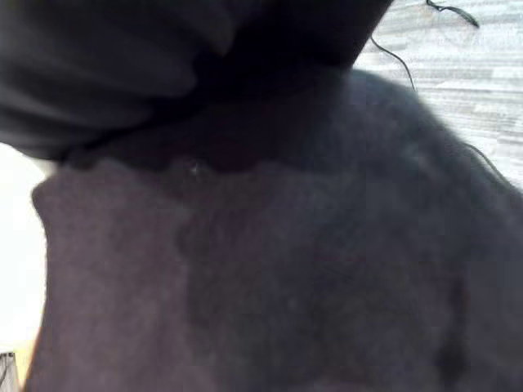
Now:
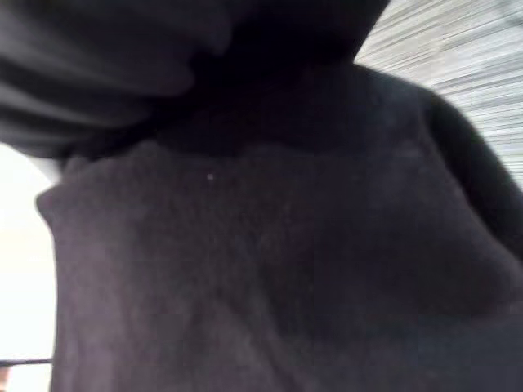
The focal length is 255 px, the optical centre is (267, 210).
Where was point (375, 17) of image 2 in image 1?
on the gripper
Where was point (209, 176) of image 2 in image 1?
moved
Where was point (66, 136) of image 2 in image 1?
on the gripper
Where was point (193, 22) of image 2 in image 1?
on the gripper
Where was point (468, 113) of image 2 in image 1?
out of view
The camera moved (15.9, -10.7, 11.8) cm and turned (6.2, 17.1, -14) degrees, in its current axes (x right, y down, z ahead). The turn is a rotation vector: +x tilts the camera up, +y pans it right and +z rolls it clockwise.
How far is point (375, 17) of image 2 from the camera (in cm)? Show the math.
Match in image 1: it moves with the camera, so can't triangulate
Depth by eye ~ 4.6 cm
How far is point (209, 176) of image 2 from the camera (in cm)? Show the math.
Match in image 1: it moved, so can't triangulate
Depth by eye ~ 6.4 cm
